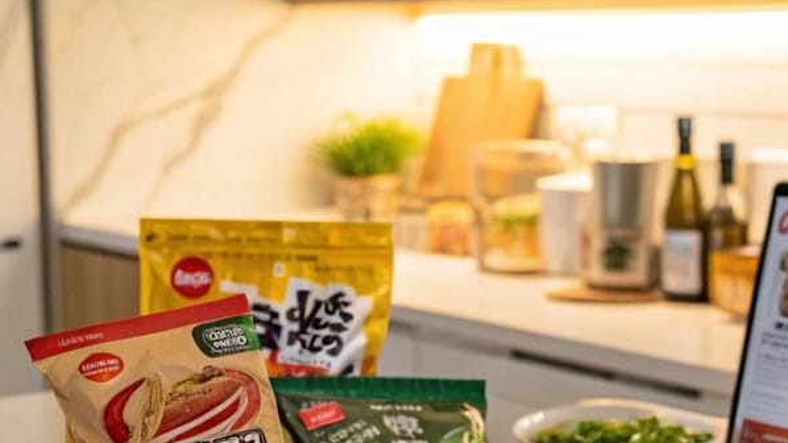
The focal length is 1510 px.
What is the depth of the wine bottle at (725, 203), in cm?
307.8
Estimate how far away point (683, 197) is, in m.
3.072
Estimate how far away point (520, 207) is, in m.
3.404
